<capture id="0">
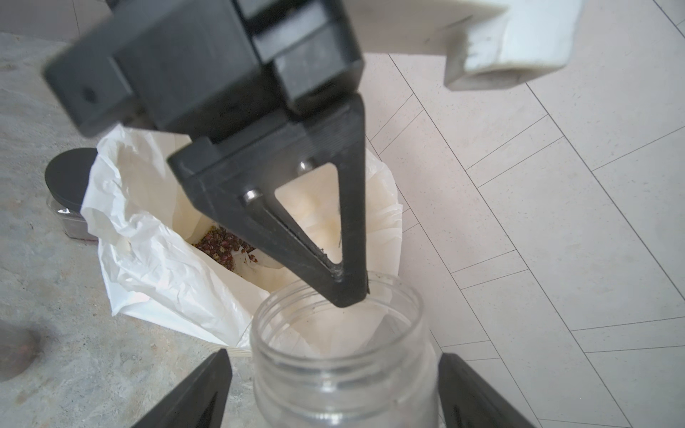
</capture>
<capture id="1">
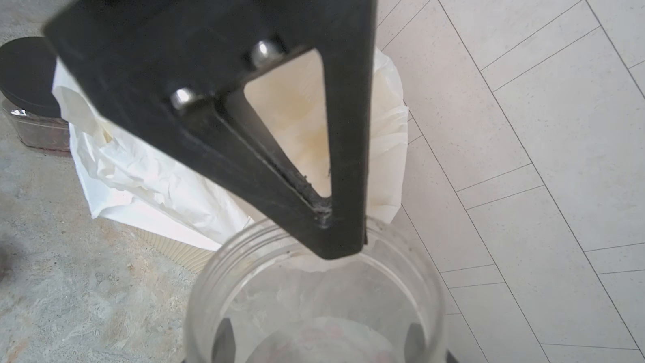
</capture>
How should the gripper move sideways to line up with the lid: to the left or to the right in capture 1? Left
